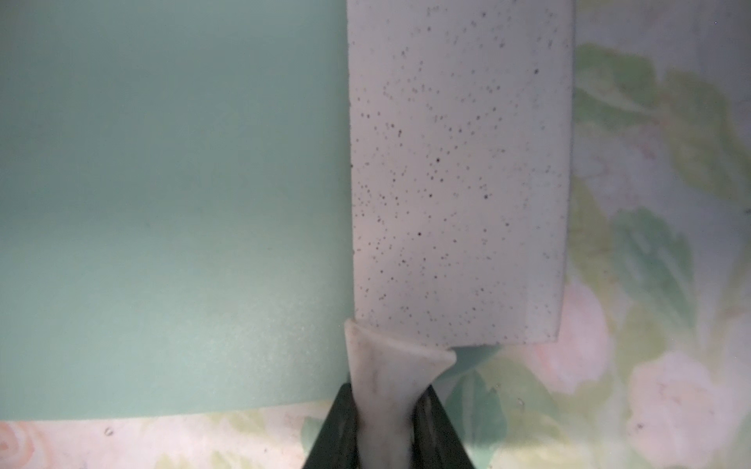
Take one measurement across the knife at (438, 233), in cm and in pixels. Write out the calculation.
Actual size ≈ 6.8 cm
Edge pixels: (352, 233), (565, 235)
Size in pixels = √((565 - 352)² + (235 - 233)²) = 213 px
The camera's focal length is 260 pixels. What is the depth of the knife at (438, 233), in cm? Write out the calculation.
Depth = focal length · actual size / size in pixels = 260 · 6.8 / 213 = 8.3 cm
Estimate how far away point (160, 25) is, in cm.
8.6
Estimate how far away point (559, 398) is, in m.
0.098
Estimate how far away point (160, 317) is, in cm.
10.0
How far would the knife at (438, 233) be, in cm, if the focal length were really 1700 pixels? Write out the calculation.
Depth = focal length · actual size / size in pixels = 1700 · 6.8 / 213 = 54.3 cm
